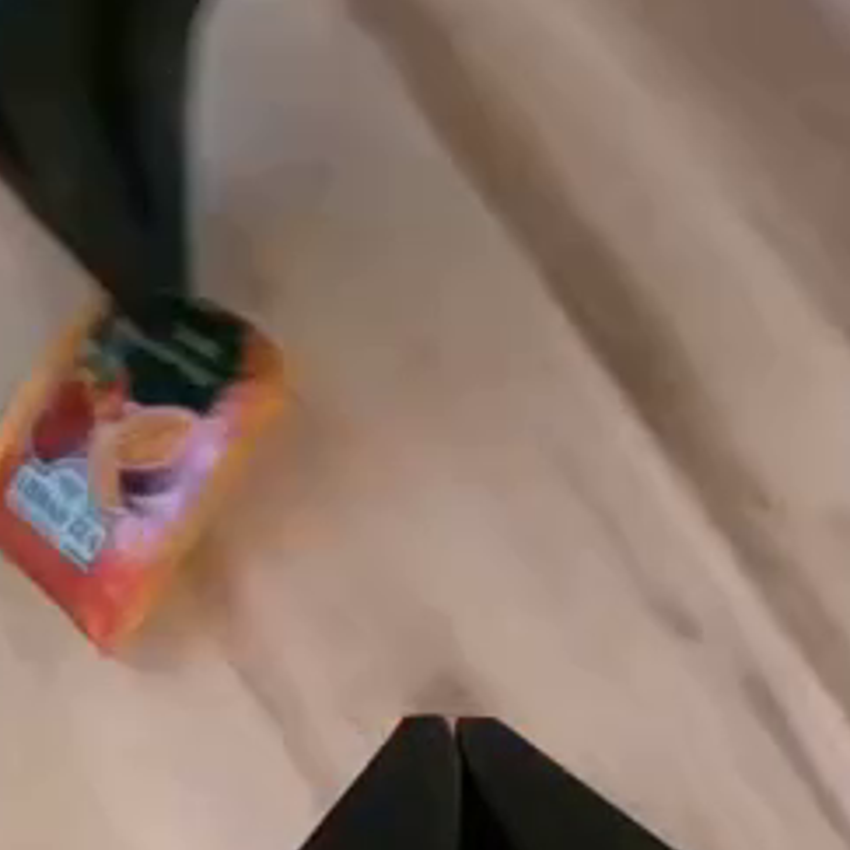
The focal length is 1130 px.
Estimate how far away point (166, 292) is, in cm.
23.3
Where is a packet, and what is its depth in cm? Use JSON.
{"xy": [85, 491], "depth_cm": 23.5}
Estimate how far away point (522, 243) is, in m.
0.25
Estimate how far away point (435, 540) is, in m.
0.23
